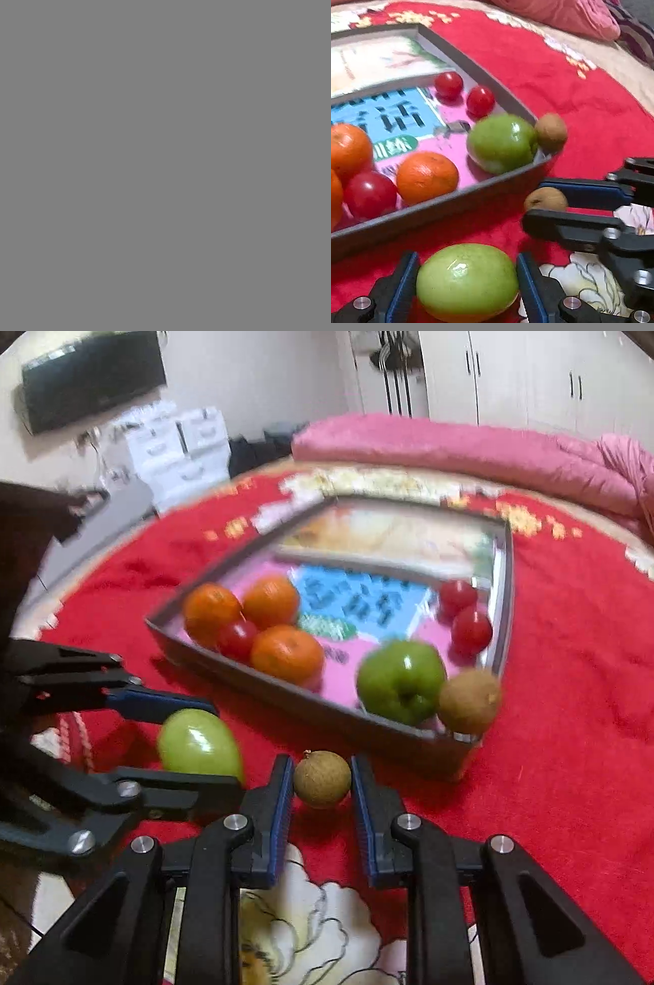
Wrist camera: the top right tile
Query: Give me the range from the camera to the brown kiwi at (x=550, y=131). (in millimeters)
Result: about 167 mm
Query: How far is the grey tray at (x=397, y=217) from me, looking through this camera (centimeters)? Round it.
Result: about 11 cm
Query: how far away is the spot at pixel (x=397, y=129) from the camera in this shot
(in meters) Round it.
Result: about 0.19 m
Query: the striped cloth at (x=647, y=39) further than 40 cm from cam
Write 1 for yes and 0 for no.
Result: 1
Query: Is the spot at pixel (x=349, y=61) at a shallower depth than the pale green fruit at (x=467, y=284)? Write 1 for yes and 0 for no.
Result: 0
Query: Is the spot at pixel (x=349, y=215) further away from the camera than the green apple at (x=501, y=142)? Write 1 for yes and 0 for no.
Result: 0
